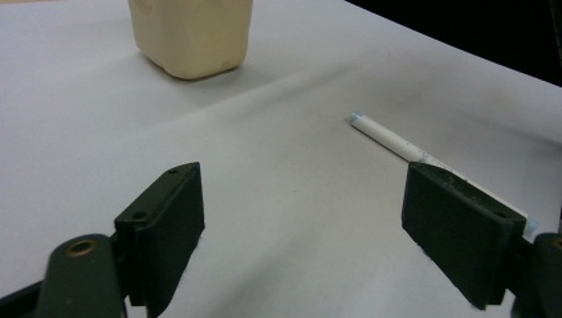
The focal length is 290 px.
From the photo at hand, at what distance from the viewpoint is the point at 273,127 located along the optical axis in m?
0.229

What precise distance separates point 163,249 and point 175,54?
19.7 cm

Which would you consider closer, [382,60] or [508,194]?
[508,194]

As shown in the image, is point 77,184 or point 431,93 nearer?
point 77,184

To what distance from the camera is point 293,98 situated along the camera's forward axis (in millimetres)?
267

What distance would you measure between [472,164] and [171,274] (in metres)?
0.256

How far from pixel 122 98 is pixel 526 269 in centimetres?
24.7

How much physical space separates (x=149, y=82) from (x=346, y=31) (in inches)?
12.41

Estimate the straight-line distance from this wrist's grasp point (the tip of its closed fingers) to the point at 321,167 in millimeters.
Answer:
94

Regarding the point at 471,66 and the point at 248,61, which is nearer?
the point at 248,61

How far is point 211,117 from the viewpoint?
22.4cm

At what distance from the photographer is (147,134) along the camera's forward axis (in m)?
0.197

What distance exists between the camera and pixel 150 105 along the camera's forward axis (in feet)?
0.723

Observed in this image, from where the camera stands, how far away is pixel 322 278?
145 millimetres

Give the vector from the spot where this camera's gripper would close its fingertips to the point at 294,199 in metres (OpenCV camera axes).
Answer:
(-0.001, 0.017, 0.066)

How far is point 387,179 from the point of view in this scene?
209 millimetres

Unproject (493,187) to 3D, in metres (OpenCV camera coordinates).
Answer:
(0.168, 0.022, 0.225)

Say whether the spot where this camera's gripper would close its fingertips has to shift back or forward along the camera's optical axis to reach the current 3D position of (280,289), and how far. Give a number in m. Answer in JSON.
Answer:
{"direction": "forward", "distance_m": 0.024}

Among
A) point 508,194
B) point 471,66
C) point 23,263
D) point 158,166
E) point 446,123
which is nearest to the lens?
point 23,263

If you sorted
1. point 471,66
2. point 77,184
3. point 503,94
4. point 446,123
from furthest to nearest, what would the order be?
point 471,66 > point 503,94 > point 446,123 > point 77,184

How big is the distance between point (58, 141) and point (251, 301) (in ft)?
0.505

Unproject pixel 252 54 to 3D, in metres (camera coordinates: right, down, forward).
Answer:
(-0.031, -0.115, 0.317)

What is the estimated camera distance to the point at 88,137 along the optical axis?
185 millimetres

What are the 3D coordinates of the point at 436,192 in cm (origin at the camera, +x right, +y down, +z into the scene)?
(4.5, 1.0, 8.3)

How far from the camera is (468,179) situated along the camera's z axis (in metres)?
0.225

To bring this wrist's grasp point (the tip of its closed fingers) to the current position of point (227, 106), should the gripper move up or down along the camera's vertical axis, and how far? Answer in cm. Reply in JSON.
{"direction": "up", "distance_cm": 5.1}

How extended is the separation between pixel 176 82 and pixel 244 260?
17.4 centimetres
